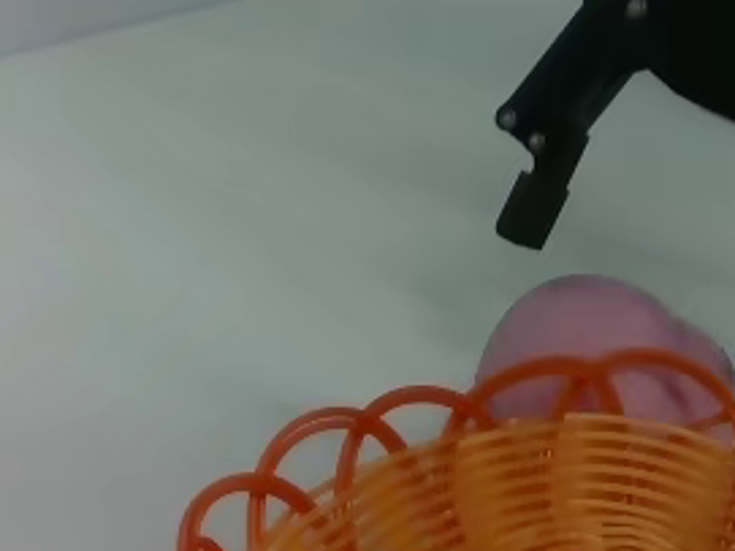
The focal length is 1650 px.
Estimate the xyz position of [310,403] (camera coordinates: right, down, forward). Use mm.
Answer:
(-16, 37, 478)

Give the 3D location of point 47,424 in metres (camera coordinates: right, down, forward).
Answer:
(-0.087, 0.040, 0.450)

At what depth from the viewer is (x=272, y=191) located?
62.4 centimetres

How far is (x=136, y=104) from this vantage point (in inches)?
27.49

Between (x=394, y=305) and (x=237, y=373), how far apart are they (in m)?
0.075

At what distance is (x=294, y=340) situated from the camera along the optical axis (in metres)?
0.512

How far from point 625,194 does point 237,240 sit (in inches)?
6.88

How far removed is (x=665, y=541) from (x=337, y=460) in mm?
99

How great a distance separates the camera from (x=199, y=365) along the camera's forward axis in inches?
19.29

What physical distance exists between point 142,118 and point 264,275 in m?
0.155

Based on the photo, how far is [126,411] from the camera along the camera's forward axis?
0.460 metres

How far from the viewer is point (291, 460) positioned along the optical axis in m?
0.436

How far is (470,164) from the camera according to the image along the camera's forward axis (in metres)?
0.675

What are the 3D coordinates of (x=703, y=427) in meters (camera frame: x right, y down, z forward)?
(0.081, 0.037, 0.400)

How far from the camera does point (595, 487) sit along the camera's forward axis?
15.01 inches

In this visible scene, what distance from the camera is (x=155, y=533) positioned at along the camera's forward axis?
41.0cm

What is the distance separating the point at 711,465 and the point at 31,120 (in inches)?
14.47
